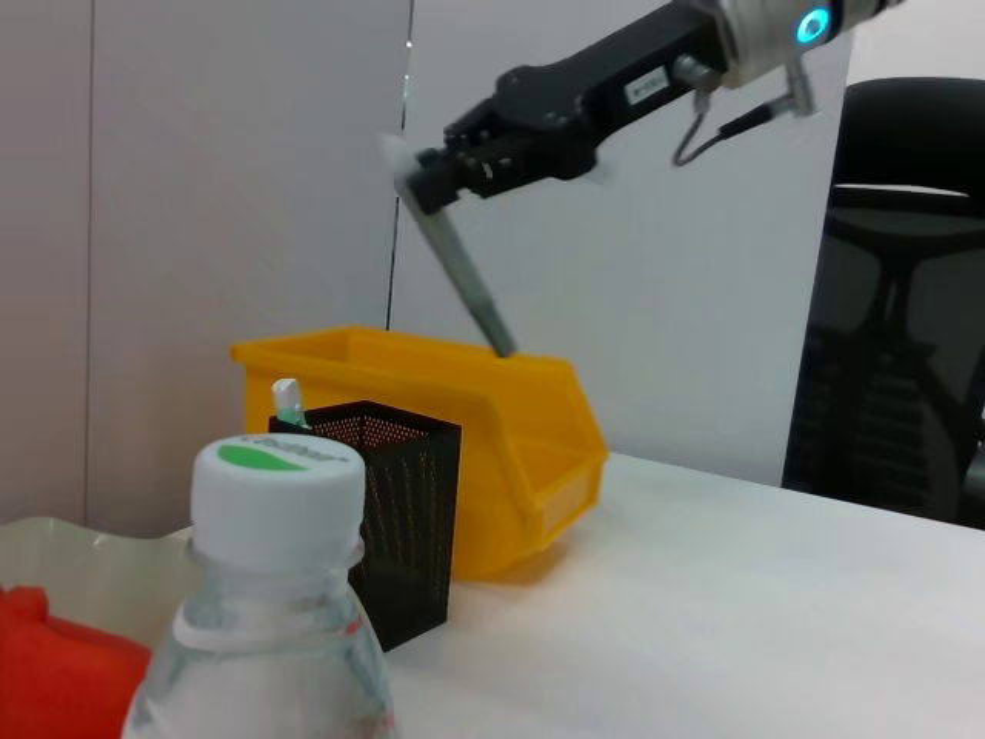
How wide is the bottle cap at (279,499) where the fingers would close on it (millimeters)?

31

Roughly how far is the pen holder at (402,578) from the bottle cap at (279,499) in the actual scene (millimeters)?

313

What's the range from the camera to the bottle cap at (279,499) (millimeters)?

164

